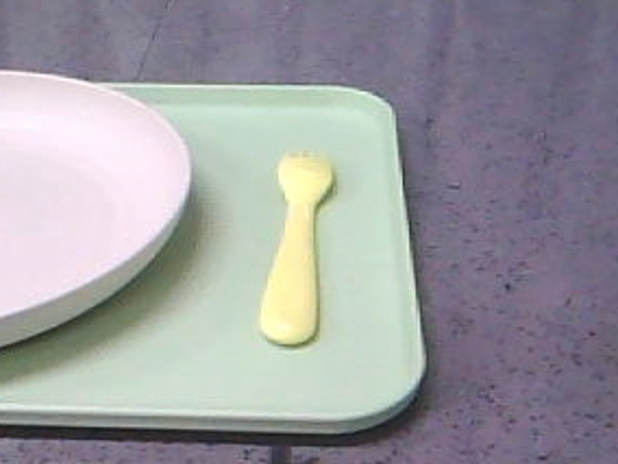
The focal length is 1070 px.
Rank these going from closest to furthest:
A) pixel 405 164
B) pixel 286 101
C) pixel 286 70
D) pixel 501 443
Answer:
pixel 501 443
pixel 405 164
pixel 286 101
pixel 286 70

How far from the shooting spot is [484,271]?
0.453 metres

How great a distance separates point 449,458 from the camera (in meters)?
0.357

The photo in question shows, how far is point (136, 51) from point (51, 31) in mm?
68

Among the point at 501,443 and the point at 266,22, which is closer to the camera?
the point at 501,443

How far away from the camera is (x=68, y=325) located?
16.21 inches

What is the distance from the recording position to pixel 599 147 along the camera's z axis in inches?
21.69

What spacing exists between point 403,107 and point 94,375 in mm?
270

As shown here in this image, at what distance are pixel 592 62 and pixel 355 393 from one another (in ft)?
1.123

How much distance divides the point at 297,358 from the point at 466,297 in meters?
0.081

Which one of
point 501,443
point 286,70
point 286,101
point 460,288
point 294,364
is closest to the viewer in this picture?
point 501,443

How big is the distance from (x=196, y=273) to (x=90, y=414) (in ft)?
0.348

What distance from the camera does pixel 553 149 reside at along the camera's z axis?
548mm

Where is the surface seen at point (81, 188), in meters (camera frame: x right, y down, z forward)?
(-0.107, -0.021, 0.501)

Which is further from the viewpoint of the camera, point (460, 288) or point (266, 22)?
point (266, 22)

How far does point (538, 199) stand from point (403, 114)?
0.107m

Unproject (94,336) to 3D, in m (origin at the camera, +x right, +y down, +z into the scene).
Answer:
(-0.082, 0.040, 0.407)

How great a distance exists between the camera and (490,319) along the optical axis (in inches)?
16.72

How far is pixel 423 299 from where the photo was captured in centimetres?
43.4

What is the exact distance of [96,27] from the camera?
2.278 feet

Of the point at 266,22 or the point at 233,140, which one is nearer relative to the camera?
the point at 233,140

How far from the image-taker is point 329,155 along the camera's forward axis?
534 millimetres

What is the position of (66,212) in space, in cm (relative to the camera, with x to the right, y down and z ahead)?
(-11.1, -0.9, 48.4)
